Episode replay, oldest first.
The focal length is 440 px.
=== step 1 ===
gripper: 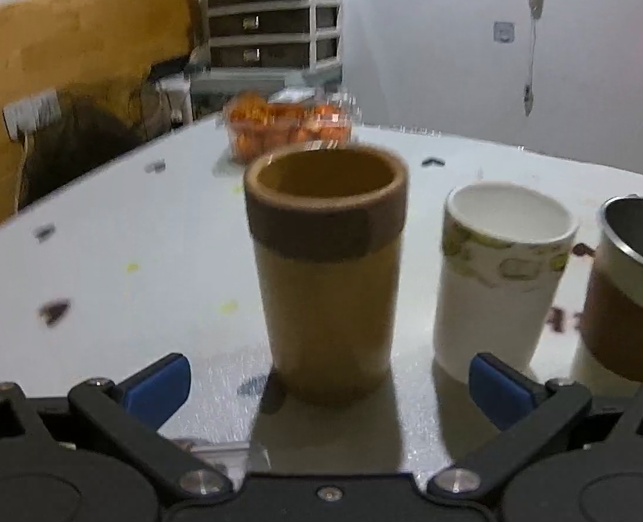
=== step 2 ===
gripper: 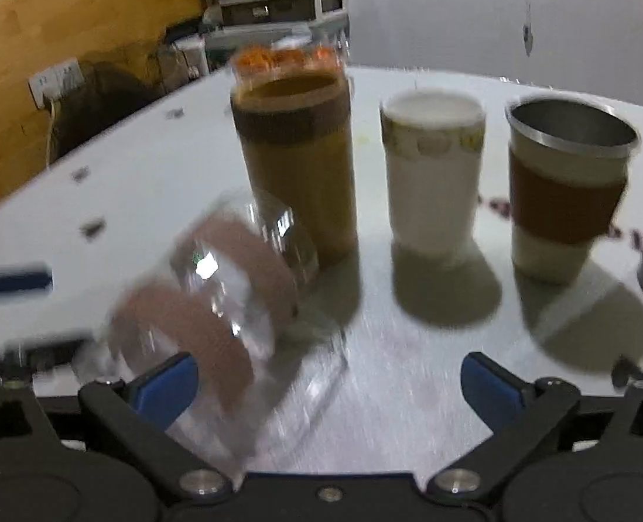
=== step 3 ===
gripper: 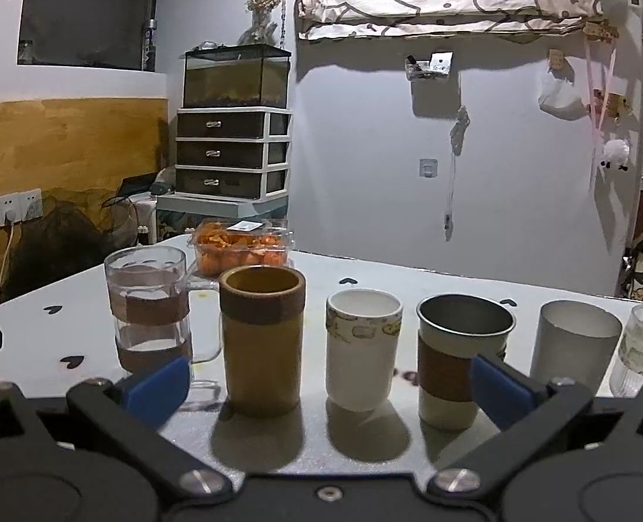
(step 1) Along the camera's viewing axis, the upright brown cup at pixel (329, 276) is 17.7 centimetres out.
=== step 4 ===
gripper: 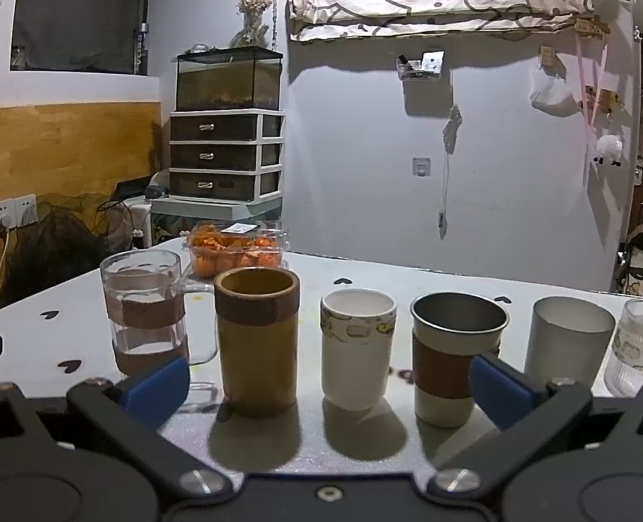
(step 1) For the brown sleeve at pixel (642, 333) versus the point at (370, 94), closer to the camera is the brown sleeve at pixel (642, 333).
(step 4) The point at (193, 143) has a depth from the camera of 131.0 centimetres.
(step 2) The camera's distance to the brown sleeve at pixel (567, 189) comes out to 20.7 centimetres.
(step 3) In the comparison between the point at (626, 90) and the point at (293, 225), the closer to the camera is the point at (626, 90).
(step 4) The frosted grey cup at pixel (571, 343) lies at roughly 29.6 centimetres from the camera.
